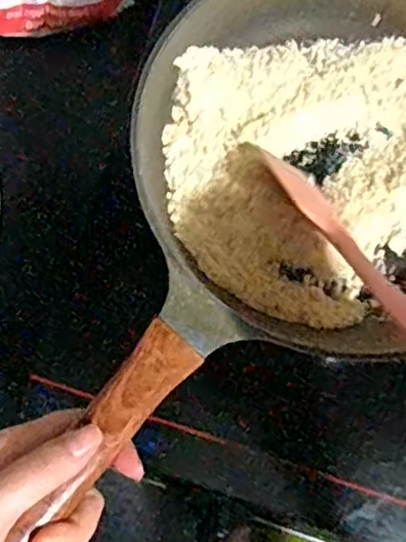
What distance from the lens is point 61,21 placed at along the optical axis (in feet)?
1.840

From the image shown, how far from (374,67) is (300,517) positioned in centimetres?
31.2

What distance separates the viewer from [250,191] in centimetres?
42.5

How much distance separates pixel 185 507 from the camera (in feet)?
1.658

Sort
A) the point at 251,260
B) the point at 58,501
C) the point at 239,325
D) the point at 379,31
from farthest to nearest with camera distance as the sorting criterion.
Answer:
the point at 379,31 > the point at 251,260 > the point at 239,325 > the point at 58,501

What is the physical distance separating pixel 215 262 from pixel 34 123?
0.312 meters

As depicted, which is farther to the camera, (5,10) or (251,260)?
(5,10)

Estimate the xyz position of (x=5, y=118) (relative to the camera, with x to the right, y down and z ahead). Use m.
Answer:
(-0.190, -0.147, 0.625)

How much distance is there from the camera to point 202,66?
1.434 ft

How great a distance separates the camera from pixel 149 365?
0.347 meters

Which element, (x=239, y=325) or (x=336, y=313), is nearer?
(x=239, y=325)

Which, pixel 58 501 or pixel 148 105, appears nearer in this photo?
pixel 58 501

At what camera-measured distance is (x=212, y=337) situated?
14.23 inches

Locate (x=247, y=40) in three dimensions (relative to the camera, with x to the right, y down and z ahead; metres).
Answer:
(0.029, -0.155, 0.457)

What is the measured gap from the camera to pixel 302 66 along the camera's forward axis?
1.502 ft

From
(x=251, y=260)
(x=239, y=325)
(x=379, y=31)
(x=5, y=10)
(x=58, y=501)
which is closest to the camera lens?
(x=58, y=501)

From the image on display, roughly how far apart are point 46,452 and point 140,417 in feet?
0.168

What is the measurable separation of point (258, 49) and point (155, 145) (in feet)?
0.341

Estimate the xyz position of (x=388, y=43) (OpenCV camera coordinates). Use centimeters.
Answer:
(12.1, -15.2, 46.7)

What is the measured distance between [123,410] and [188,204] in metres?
0.150

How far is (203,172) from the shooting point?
1.433 feet

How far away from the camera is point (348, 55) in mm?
464
